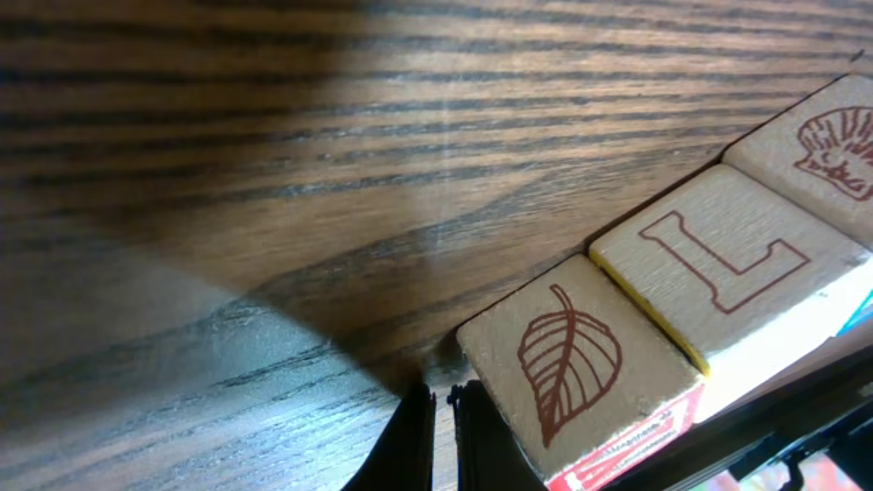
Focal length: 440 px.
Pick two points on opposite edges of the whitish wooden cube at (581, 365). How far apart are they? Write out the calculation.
True size: about 3.9 cm
Opposite edges: (529, 284), (641, 458)
Size in the image = sqrt((641 - 529)^2 + (458 - 284)^2) = 207 px
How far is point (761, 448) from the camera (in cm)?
28.2
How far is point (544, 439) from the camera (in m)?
0.07
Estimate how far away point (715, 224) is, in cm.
7.9
